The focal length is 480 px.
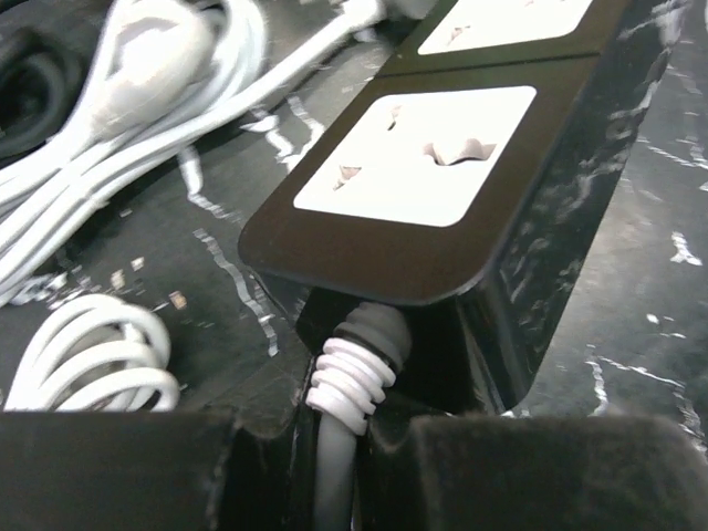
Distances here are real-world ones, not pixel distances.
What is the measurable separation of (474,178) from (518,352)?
0.107 feet

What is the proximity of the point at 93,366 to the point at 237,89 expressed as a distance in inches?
4.84

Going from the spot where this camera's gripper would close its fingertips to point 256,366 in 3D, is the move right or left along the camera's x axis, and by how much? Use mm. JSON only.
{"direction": "left", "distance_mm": 37}

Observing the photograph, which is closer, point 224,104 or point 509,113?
point 509,113

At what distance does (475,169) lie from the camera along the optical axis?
0.274ft

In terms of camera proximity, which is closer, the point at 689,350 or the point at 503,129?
the point at 503,129

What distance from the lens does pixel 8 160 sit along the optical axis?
192 mm

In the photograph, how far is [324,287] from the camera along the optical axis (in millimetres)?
81

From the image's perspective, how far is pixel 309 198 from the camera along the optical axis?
9.4 centimetres

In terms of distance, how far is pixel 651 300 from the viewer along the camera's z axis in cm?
20.5

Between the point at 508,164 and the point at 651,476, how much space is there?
0.059 m

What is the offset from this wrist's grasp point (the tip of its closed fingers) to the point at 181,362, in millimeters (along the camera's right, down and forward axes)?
(-71, 24, 62)

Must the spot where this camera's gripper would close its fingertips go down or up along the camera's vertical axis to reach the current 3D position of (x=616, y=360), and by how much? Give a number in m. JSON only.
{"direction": "down", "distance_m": 0.022}

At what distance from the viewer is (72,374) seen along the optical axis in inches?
7.02

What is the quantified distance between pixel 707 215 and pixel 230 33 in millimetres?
208

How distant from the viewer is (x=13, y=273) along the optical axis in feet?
0.613

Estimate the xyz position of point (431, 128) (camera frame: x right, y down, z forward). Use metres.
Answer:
(0.015, -0.027, 0.094)

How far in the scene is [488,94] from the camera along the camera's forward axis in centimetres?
9.5

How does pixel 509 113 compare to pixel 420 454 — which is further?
pixel 509 113

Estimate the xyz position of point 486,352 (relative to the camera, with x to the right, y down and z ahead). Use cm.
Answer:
(2.2, 1.5, 8.1)

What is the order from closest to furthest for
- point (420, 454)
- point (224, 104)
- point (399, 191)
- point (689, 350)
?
point (420, 454), point (399, 191), point (224, 104), point (689, 350)

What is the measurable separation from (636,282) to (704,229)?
35 mm

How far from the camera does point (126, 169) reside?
187mm

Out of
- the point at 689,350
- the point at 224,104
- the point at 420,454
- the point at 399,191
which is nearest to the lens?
the point at 420,454

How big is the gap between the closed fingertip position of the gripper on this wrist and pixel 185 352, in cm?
9.4

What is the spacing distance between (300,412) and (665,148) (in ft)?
0.657

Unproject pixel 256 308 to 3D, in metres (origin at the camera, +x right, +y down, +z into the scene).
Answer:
(-0.043, 0.019, 0.208)
